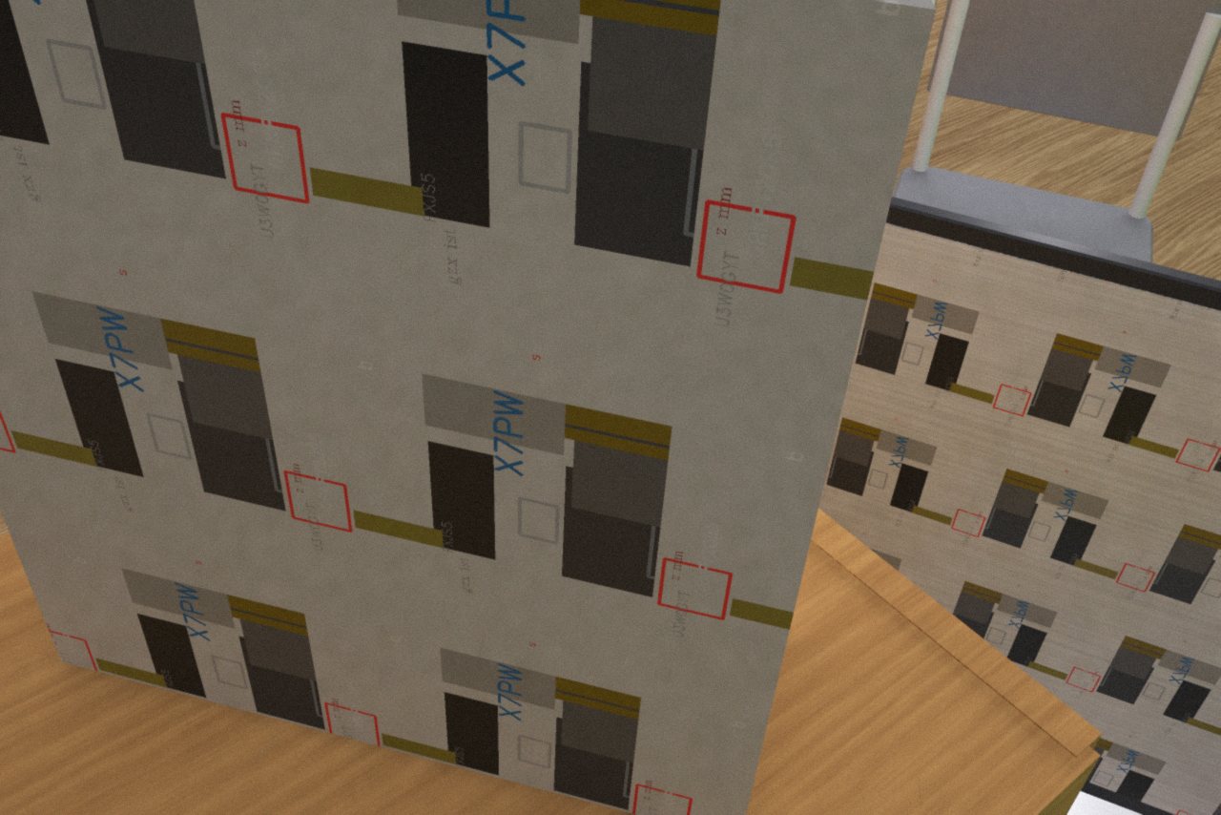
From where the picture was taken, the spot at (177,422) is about 238 millimetres away.
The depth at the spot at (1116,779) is 651 millimetres.
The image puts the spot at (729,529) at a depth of 218 millimetres.
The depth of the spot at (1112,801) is 663 millimetres.
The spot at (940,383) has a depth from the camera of 546 millimetres.
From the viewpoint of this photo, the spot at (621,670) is 252 millimetres away.
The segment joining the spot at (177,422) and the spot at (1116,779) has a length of 584 millimetres.
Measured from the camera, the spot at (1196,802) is 636 millimetres away.
